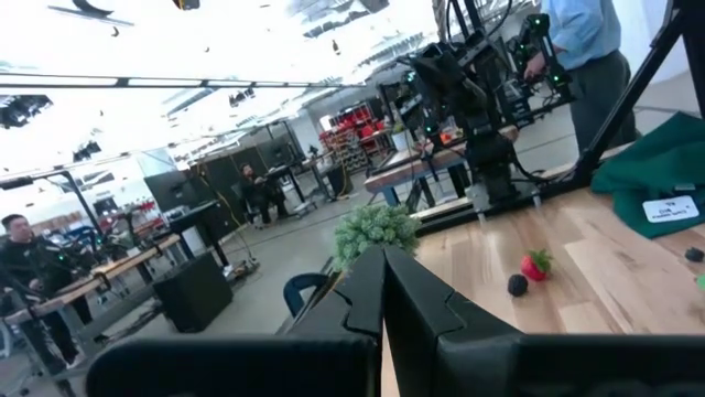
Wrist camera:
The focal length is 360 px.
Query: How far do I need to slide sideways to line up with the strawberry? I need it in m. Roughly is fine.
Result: 0.22 m to the right
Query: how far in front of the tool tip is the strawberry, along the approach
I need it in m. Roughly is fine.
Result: 0.30 m
